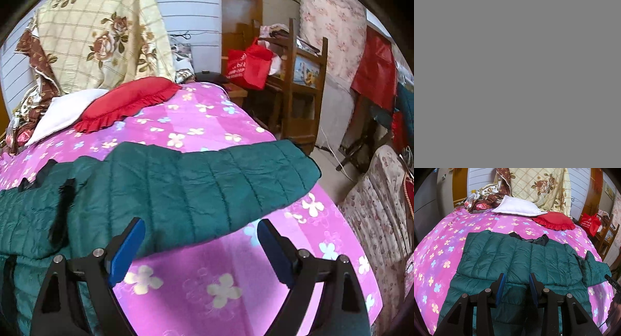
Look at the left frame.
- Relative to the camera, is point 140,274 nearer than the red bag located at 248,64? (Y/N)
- Y.
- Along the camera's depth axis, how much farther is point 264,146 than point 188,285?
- 0.132 m.
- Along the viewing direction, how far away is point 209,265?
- 0.162 m.
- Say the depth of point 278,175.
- 0.231 m.
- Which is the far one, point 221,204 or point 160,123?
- Point 160,123.
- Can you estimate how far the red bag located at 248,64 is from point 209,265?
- 0.952 m.
